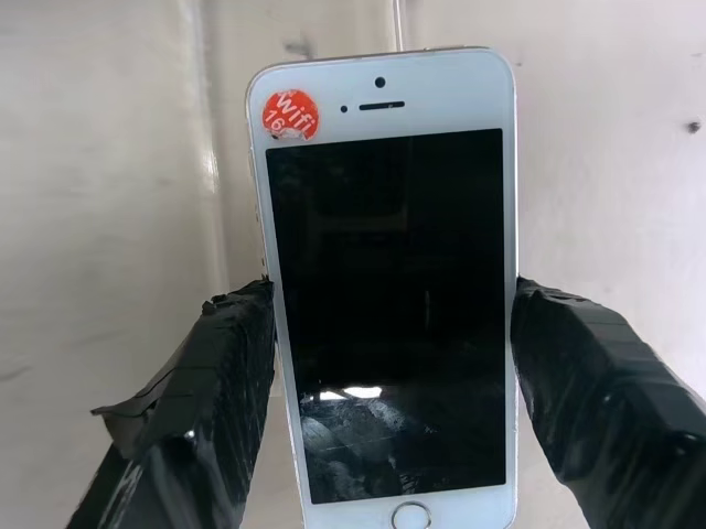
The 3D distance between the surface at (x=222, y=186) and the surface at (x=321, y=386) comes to 0.06 m.
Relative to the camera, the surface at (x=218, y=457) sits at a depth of 0.06 m.
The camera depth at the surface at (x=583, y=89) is 0.14 m.
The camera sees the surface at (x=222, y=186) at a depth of 0.12 m.
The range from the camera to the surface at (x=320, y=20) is 0.13 m.
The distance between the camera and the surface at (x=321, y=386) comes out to 0.09 m.
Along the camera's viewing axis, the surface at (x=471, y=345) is 0.09 m out.
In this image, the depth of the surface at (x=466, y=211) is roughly 0.09 m.
